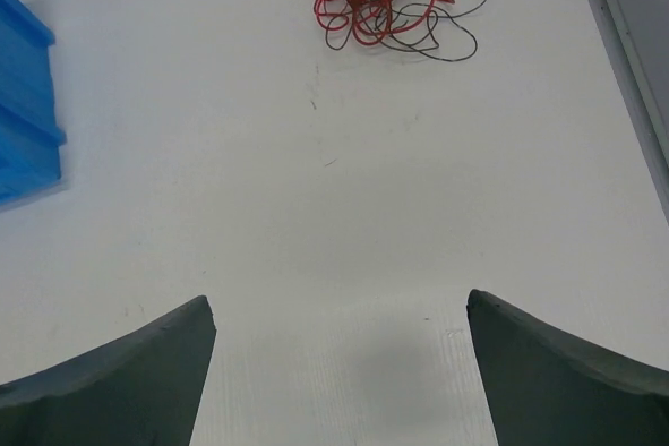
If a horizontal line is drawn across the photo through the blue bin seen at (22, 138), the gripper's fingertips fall below it.
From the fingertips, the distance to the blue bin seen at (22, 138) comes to 423 mm.
